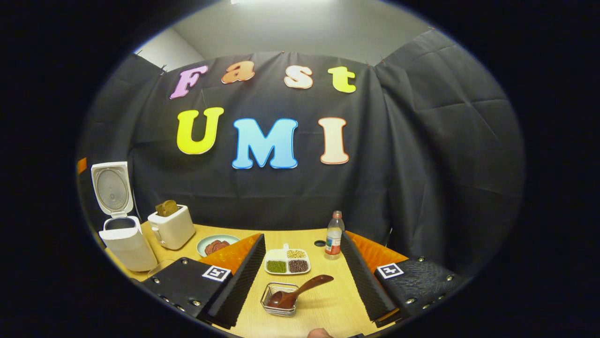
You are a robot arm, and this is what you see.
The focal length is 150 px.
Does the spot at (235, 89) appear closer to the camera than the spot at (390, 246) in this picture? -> No
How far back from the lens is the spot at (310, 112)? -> 0.852 metres
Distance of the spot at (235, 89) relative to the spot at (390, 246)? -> 1.426 metres
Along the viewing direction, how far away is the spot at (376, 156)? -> 0.803 metres
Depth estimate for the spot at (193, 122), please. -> 0.721 metres
